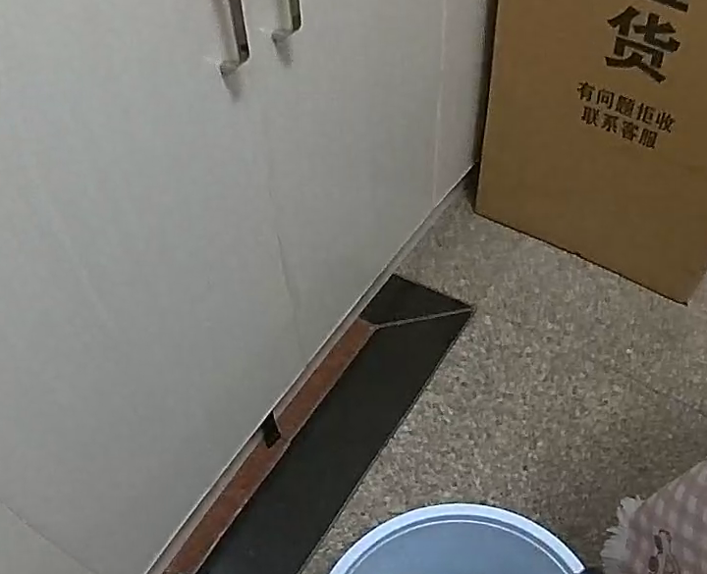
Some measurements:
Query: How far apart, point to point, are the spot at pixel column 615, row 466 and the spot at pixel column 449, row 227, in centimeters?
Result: approx 52.2 cm
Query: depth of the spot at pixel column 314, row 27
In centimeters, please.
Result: It's about 53.9 cm away.
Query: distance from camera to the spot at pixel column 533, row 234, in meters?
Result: Estimated at 1.079 m.
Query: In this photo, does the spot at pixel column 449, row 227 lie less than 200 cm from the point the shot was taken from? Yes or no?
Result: Yes
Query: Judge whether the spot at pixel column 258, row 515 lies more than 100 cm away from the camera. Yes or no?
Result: No
